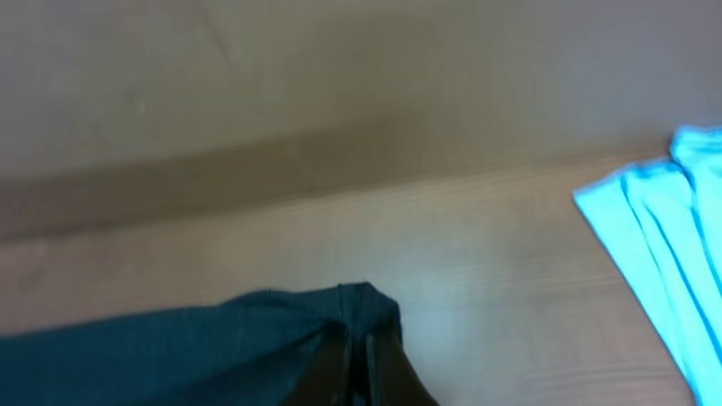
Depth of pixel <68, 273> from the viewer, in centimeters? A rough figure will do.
about 54cm
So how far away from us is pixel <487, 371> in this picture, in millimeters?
about 398mm
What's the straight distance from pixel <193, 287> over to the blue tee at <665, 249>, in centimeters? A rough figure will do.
about 58cm
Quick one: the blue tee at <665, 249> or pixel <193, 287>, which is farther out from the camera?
pixel <193, 287>
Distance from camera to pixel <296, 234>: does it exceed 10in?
yep
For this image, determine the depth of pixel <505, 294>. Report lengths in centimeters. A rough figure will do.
about 43cm
